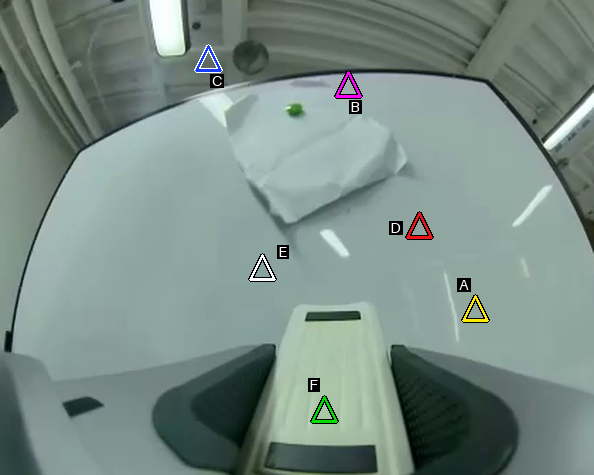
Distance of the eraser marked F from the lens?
Roughly 7.4 cm.
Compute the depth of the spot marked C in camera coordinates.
Roughly 108.6 cm.
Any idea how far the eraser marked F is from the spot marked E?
Roughly 15.4 cm.
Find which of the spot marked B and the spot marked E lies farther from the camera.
The spot marked B.
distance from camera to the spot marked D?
Roughly 20.0 cm.
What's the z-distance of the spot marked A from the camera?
Roughly 15.0 cm.
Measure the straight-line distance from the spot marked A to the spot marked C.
Roughly 167.0 cm.
